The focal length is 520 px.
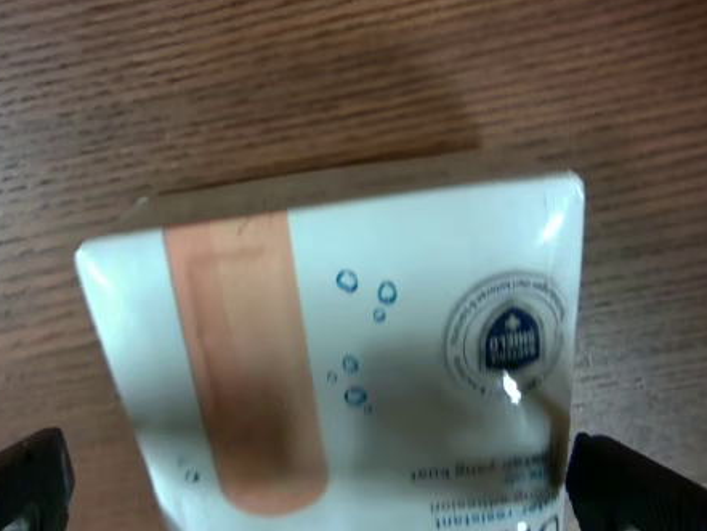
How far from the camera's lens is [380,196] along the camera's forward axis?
0.077m

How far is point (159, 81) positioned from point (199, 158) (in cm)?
1.8

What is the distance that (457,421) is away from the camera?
87 millimetres

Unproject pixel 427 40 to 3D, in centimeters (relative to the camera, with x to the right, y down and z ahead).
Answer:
(1.6, -4.8, 11.1)

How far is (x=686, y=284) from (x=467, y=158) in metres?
0.073

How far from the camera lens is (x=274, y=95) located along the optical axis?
0.363 feet

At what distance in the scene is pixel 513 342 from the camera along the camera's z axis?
0.275 feet

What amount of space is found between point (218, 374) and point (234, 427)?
10 millimetres

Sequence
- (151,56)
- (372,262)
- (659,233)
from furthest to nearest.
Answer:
(659,233) > (151,56) > (372,262)

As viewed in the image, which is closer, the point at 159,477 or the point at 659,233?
the point at 159,477

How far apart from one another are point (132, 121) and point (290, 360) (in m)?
0.065

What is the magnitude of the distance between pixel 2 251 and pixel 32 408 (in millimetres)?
41

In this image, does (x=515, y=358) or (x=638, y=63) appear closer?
(x=515, y=358)

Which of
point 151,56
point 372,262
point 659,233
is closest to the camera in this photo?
point 372,262

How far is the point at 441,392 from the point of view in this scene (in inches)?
3.36

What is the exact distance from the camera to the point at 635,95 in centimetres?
11.9

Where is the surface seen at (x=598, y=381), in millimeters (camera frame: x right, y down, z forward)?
(65, 31, 141)

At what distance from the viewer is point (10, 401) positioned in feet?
0.410

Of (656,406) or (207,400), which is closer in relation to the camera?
(207,400)

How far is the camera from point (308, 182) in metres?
0.099

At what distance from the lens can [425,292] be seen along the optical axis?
0.262 ft

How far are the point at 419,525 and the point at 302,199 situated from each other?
6.2 centimetres

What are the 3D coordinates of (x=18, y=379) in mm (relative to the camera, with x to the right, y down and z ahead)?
(-82, 28, 124)
